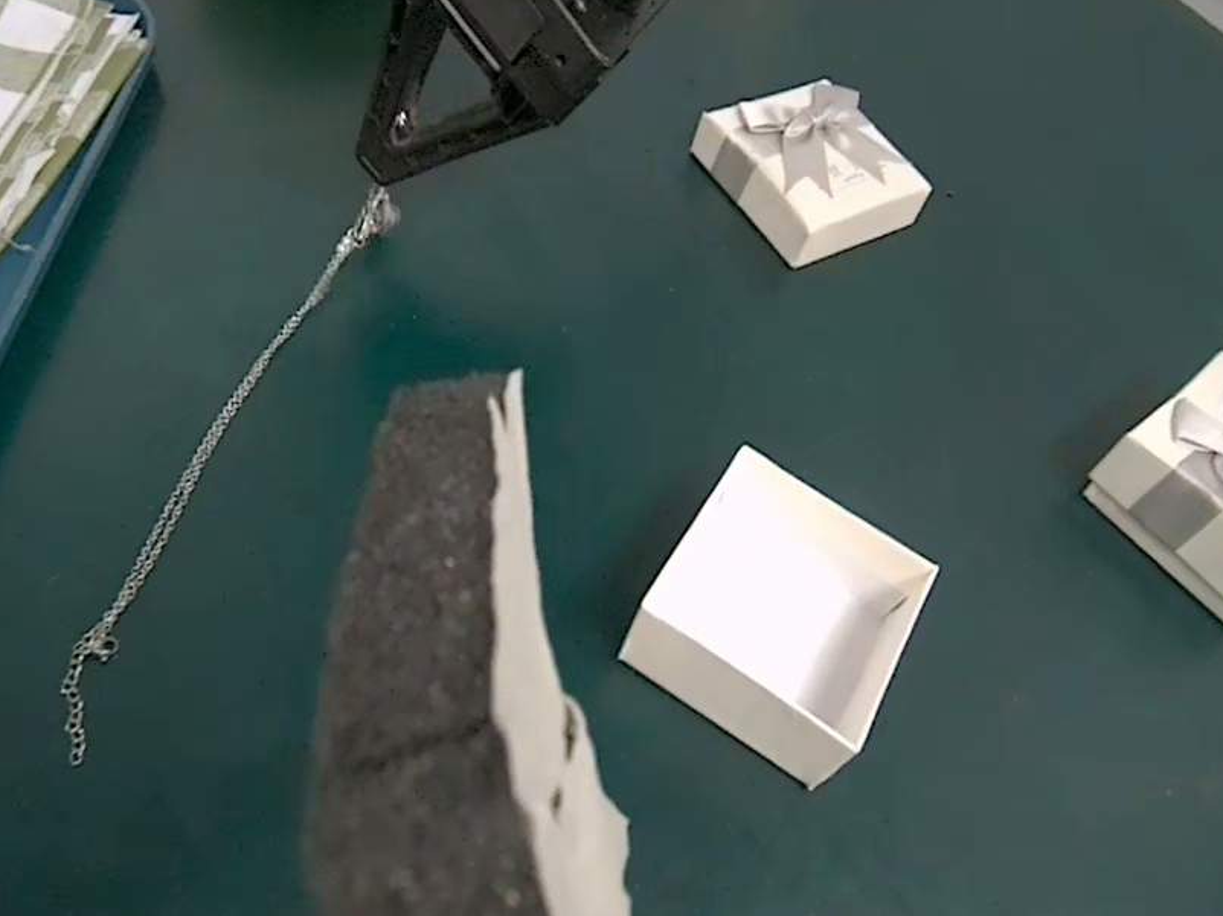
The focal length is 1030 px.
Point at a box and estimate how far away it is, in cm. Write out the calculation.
Location: (778, 613)
Opposite edges: (719, 724), (852, 515)
Size in pixels = √((852 − 719)² + (724 − 515)²) = 248 px
Physical size ≈ 7.9 cm
Depth = focal length × physical size / size in pixels = 1030 × 7.9 / 248 = 32.8 cm
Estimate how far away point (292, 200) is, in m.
0.396
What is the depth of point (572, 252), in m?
0.410
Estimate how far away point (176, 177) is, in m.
0.391
